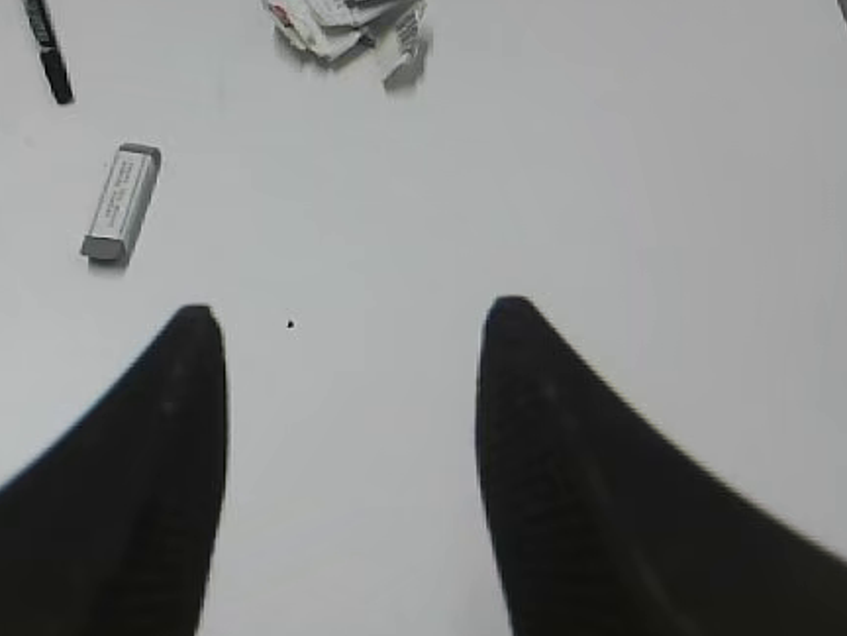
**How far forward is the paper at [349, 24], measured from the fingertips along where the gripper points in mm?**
341 millimetres.

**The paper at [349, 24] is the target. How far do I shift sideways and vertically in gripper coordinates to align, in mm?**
Right by 2 millimetres, then down by 48 millimetres.

